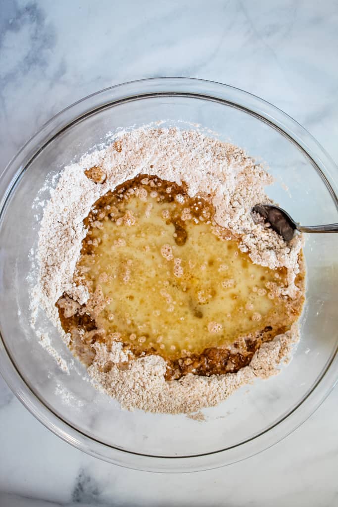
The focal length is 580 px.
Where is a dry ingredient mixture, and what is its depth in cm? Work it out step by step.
Position in the image: (168, 270)
Edges: (111, 144), (226, 396)
Size in the image = √((226 - 111)² + (396 - 144)²) = 277 px
Physical size ≈ 19.5 cm
Depth = focal length · physical size / size in the image = 580 · 19.5 / 277 = 40.8 cm
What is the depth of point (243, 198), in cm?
40.1
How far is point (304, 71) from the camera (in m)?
0.41
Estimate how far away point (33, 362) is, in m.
0.41
